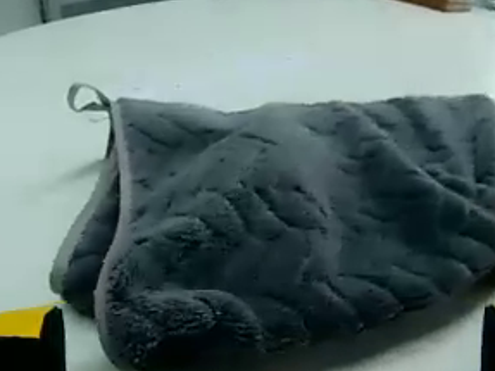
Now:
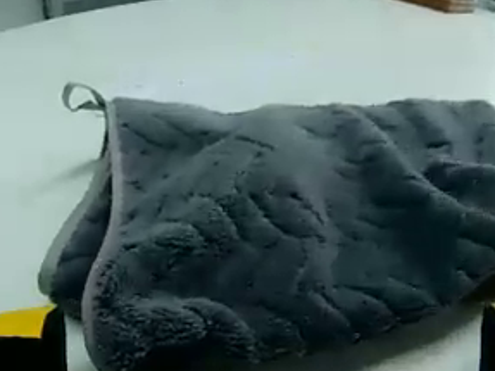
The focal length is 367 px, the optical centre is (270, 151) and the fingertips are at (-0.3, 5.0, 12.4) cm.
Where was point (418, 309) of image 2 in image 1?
[421, 298]
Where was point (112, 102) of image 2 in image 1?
[117, 103]
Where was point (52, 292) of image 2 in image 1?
[63, 290]
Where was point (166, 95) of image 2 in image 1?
[168, 97]
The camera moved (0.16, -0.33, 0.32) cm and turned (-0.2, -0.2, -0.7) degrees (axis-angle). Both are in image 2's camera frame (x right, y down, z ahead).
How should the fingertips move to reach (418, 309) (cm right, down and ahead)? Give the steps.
Same point in image 1: (421, 298)
Lens distortion: too large to triangulate
Depth ≈ 13.2 cm
Right of the camera ≈ 6.0 cm
Down from the camera ≈ 6.5 cm
Offset = (right, down, depth) - fingertips = (6.0, 6.5, 13.2) - (-0.3, 5.0, 12.4) = (6.3, 1.5, 0.8) cm
If I closed now, would that point be between the fingertips? no
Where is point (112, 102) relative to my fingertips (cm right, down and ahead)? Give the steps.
Same point in image 1: (117, 103)
Lens distortion: too large to triangulate
Depth ≈ 21.9 cm
Right of the camera ≈ -10.1 cm
Down from the camera ≈ -3.2 cm
Offset = (right, down, depth) - fingertips = (-10.1, -3.2, 21.9) - (-0.3, 5.0, 12.4) = (-9.8, -8.2, 9.5) cm
If I closed now, would that point be between the fingertips? no
